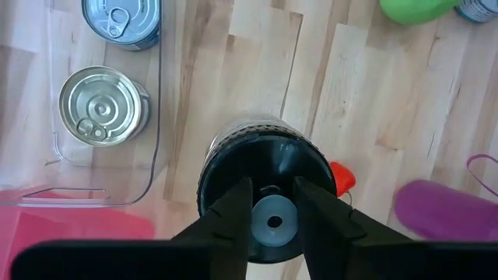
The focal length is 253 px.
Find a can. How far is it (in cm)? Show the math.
Location: (103, 106)
Edges: (64, 83), (138, 131)
Span in the image = √((138 - 64)² + (131 - 83)²) = 88 px
Actual span ≈ 8.9 cm
Distance from the camera = focal length · actual span / span in the image = 253 · 8.9 / 88 = 25.6 cm
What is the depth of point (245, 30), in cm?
31.2
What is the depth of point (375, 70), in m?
0.33
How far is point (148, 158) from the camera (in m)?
0.32
